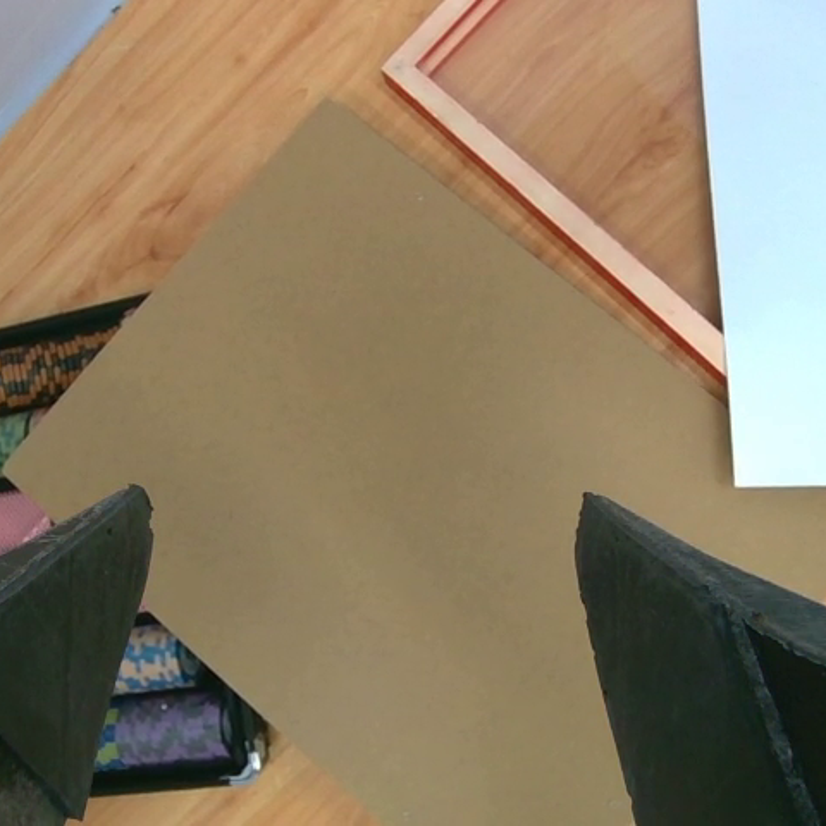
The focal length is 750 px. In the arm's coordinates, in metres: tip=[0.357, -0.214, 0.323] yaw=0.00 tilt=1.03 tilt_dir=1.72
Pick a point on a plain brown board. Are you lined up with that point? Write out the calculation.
Plain brown board: pixel (365, 396)
Where the gripper would land if it went straight down: (477, 510)
Error right in the image ≈ -0.064 m
Error up in the image ≈ 0.066 m
Image right, in the arm's axes = (cos(yaw), sin(yaw)) = (cos(0.00), sin(0.00)) = (1.000, 0.000)
Image up, in the arm's axes = (-sin(yaw), cos(yaw)) = (0.000, 1.000)
Move = error right × image right + error up × image up = -0.064 × (1.000, 0.000) + 0.066 × (0.000, 1.000) = (-0.064, 0.066) m
New position = tip + move = (0.357, -0.214) + (-0.064, 0.066) = (0.293, -0.148) m
Length of the move = √((-0.064)² + 0.066²) = 0.092 m
Lined up (within 0.02 m)? 0.092 ≥ 0.02, so no
